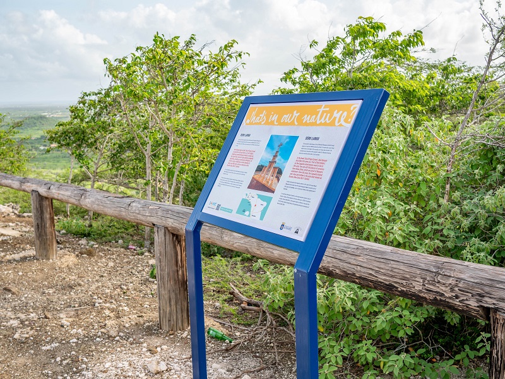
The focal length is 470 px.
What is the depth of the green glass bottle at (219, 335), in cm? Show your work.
Edge pixels: (207, 330), (232, 341)
Physical span: about 18.5 cm
Span in the image = sqrt((232 - 207)^2 + (341 - 330)^2) = 27 px
Distance = focal length * physical span / span in the image = 470 * 18.5 / 27 = 322.0 cm
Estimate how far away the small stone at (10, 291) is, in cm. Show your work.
Edge pixels: (2, 289), (18, 292)
Physical span: about 14.5 cm
Span in the image = sqrt((18 - 2)^2 + (292 - 289)^2) = 16 px
Distance = focal length * physical span / span in the image = 470 * 14.5 / 16 = 425.9 cm
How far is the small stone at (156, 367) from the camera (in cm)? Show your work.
Edge pixels: (147, 367), (167, 367)
Physical span: about 12.1 cm
Span in the image = 167 - 147 = 20 px
Distance = focal length * physical span / span in the image = 470 * 12.1 / 20 = 284.4 cm
